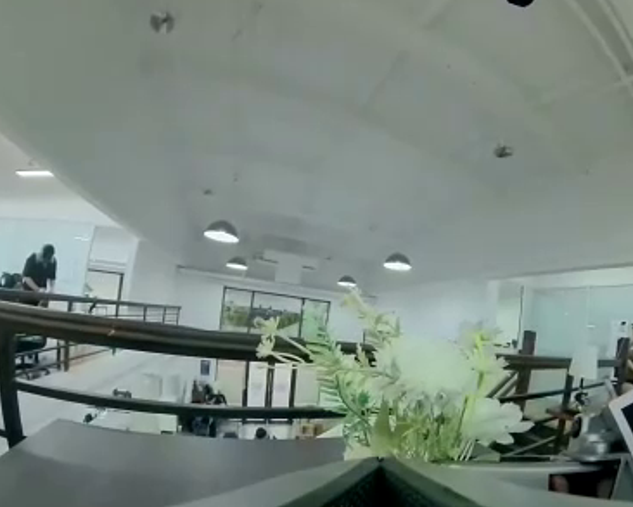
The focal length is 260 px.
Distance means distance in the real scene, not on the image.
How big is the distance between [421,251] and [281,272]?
3337 millimetres

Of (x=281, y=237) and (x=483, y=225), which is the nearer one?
(x=483, y=225)

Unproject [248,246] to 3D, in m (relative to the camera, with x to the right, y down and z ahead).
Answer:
(-1.642, -0.189, 6.552)

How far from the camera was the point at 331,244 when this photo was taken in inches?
265.44

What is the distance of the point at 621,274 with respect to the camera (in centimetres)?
244.0

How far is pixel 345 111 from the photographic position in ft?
10.602

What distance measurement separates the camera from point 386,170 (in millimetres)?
4058

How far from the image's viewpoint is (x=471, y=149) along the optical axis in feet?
10.210

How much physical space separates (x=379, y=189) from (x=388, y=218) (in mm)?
938

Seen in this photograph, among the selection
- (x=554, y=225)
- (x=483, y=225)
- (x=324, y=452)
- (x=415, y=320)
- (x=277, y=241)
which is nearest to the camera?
(x=324, y=452)

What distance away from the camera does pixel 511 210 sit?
137.57 inches

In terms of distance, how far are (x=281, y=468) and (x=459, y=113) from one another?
3.516 meters

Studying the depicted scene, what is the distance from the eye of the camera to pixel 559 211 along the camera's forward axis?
2.719 meters

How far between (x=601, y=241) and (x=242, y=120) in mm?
4848

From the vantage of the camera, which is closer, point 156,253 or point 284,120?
point 284,120

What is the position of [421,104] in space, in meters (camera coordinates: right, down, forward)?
(1.089, -1.772, 2.797)

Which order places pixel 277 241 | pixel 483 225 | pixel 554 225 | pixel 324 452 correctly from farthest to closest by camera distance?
pixel 277 241, pixel 483 225, pixel 554 225, pixel 324 452

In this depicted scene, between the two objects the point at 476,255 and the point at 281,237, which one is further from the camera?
the point at 281,237

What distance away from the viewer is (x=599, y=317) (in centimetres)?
279.1

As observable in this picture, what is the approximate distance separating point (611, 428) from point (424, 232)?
5838 mm

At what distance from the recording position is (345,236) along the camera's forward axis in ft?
20.499

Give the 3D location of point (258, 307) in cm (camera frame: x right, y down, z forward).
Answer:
(-156.3, 137.2, 696.6)

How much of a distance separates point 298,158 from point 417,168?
1.820 metres
